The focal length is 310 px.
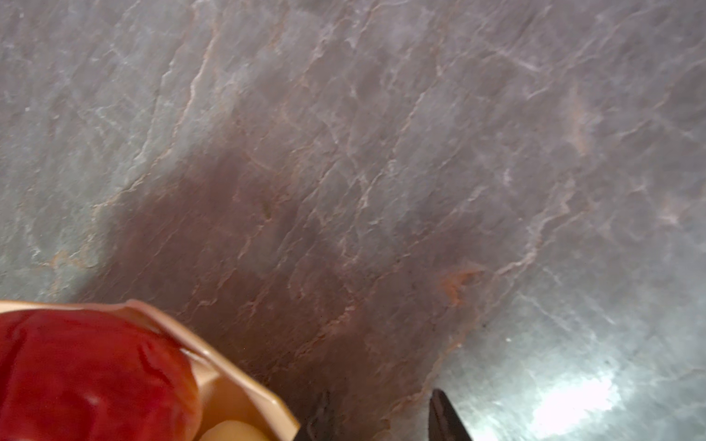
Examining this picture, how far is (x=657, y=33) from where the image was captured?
110mm

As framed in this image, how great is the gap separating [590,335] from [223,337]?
172 mm

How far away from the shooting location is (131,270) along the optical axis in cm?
19.8

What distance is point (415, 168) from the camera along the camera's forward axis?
0.460 feet

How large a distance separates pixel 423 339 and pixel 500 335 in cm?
3.2

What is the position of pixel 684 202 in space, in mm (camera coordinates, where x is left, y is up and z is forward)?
(-121, 6, 105)

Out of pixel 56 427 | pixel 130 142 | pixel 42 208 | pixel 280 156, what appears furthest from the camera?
pixel 42 208

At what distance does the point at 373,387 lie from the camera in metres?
0.141

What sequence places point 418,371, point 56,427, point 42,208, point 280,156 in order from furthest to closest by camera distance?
point 42,208
point 280,156
point 418,371
point 56,427

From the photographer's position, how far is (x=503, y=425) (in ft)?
0.403

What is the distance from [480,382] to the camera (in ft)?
0.415

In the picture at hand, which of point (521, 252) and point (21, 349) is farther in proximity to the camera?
point (521, 252)

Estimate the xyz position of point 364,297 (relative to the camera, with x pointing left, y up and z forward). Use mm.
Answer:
(-6, -34, 146)

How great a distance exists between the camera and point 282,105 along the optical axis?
16.6 cm

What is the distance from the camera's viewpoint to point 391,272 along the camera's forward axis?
0.466ft

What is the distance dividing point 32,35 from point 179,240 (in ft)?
0.603

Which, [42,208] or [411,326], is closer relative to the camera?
[411,326]

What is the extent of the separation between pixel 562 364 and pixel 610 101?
0.098 metres

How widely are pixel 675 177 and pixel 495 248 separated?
2.64 inches

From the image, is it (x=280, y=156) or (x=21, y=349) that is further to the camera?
(x=280, y=156)

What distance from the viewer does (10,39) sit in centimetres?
24.5

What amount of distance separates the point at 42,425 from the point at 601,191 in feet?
0.572

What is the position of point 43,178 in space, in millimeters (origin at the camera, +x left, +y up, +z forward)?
(207, 26, 229)
